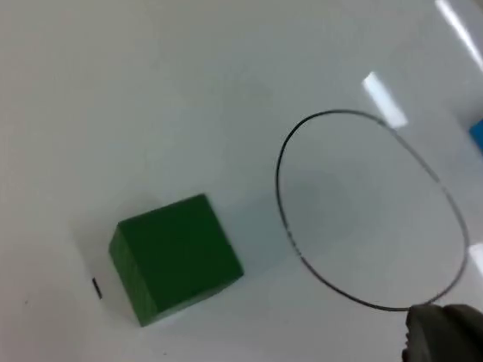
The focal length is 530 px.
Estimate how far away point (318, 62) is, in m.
0.412
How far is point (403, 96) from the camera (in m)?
0.426
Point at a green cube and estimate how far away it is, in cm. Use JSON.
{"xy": [173, 254], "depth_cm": 25.8}
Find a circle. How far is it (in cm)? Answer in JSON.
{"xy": [412, 155], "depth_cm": 40.3}
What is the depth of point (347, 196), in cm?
36.8
